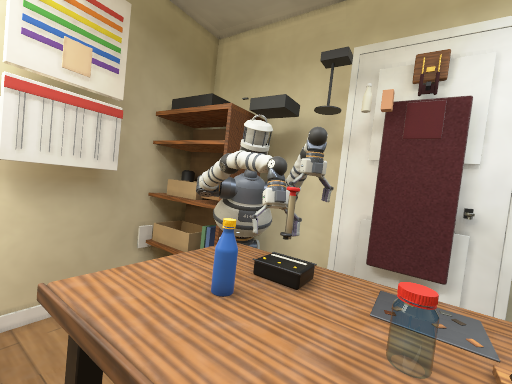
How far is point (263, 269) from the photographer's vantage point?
716 mm

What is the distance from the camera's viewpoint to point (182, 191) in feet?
6.867

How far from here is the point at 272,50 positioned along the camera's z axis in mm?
2337

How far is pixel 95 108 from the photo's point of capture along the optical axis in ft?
5.239

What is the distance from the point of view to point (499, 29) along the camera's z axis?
1405mm

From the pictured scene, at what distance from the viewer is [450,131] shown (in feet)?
4.699

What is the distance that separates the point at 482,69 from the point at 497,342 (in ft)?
5.220

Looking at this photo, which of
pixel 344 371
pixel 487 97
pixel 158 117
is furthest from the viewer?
pixel 158 117

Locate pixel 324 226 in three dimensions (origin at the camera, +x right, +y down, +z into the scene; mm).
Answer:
(561, 282, 2015)

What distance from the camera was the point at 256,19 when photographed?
2.317 metres

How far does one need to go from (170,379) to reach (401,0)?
2440 mm

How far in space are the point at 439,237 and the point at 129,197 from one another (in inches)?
88.83

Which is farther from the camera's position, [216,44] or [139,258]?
[216,44]

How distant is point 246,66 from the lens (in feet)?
8.215

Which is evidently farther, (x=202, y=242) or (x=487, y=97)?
(x=202, y=242)

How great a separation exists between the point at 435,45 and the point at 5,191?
279.4 centimetres

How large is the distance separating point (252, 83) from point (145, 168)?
131.6cm

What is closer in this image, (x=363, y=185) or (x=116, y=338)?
(x=116, y=338)

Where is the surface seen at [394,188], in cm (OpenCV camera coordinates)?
(89.0, -2.3, 158.2)

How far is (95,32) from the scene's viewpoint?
156.0cm

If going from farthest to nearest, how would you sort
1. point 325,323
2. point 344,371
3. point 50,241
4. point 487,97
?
1. point 50,241
2. point 487,97
3. point 325,323
4. point 344,371

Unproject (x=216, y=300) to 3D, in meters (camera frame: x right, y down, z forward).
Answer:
(-0.090, 0.248, 0.562)

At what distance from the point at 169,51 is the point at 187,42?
0.258 metres
